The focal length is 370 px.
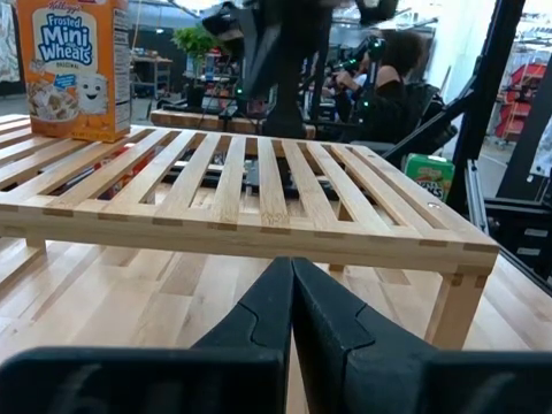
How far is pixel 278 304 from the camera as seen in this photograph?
7.3 cm

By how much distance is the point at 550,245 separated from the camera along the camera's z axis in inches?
29.70

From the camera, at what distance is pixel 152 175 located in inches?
9.63

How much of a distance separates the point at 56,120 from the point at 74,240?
0.172m

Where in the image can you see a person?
(390, 86)

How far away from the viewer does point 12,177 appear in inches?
8.43

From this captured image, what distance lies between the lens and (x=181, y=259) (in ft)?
1.570

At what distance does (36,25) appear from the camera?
0.282m

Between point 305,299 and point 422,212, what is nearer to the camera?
point 305,299

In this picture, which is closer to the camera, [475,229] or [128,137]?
[475,229]

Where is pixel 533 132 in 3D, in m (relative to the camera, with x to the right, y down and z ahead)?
(1.705, -0.492, 2.528)

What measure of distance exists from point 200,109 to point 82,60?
71.34 inches

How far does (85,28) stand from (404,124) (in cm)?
184.9

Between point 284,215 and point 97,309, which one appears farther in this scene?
point 97,309

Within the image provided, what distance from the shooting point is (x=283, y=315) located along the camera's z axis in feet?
0.226

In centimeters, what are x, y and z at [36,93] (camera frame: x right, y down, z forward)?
(-19.8, -9.4, 29.7)

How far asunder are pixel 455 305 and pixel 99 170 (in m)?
0.236

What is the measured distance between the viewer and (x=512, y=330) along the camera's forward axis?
411 mm
